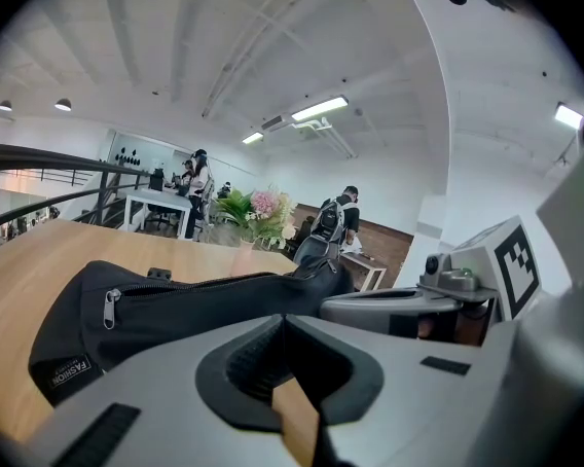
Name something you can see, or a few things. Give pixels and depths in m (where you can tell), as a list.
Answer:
- bag [188,303]
- table [362,258]: 2.527 m

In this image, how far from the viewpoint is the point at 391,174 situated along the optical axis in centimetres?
272.5

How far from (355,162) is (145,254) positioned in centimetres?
385.7

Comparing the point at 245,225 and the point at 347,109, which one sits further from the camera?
the point at 347,109

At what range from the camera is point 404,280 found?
7.526ft

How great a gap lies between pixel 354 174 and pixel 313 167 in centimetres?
122.5

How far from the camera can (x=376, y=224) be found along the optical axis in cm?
285.0

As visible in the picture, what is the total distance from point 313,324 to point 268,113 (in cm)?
474.5

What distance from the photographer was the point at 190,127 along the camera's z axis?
3.952 m

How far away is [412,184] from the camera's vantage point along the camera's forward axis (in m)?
2.435

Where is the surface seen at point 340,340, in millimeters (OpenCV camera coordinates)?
(24, 51, 63)

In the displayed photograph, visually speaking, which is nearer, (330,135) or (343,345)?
(343,345)

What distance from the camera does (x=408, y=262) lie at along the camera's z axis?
7.559 feet

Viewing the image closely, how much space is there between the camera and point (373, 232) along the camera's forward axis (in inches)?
113.13

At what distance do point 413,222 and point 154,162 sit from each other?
7.048 metres

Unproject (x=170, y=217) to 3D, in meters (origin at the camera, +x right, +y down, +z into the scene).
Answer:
(-2.781, -0.396, 2.961)

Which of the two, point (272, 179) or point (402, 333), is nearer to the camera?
point (402, 333)

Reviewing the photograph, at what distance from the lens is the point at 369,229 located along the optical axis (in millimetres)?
2934
